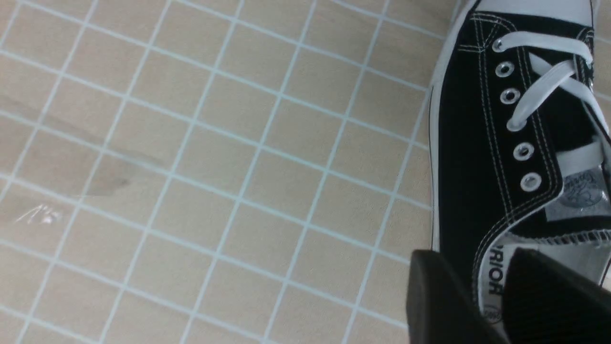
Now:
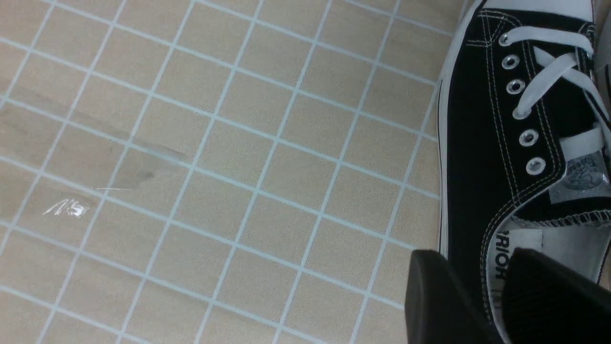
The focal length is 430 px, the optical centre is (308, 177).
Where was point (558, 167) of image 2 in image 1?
[554, 185]
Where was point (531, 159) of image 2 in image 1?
[526, 174]
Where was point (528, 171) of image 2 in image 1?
[522, 187]
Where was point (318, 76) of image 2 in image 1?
[303, 80]
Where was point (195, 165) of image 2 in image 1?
[173, 172]
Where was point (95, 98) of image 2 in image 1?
[68, 101]
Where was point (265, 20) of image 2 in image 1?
[247, 21]
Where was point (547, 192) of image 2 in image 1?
[543, 209]
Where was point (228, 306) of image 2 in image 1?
[209, 321]
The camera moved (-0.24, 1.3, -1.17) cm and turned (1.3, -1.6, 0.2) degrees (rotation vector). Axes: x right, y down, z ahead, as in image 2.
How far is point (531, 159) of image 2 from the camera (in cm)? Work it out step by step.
In image 1: (526, 174)
Lens distortion: small
With the camera's turn undone = (526, 174) rotated by (-1.3, 1.6, -0.2) degrees = (541, 183)
Parallax in y = 183 - 159 = 24 px
Pixels from centre = 183 - 177 = 6 px
Depth = (focal length * move down - pixels from centre * move ahead) / parallax = (430 * 1.3 - 6 * (-1.17)) / 24 = (559 - (-7.02)) / 24 = 566.02 / 24 = 23.6 cm
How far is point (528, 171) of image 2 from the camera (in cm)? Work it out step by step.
In image 1: (522, 187)
Lens distortion: small
With the camera's turn undone = (522, 187) rotated by (-1.3, 1.6, -0.2) degrees = (537, 196)
Parallax in y = 196 - 171 = 25 px
Pixels from centre = 196 - 177 = 19 px
Depth = (focal length * move down - pixels from centre * move ahead) / parallax = (430 * 1.3 - 19 * (-1.17)) / 25 = (559 - (-22.23)) / 25 = 581.23 / 25 = 23.2 cm
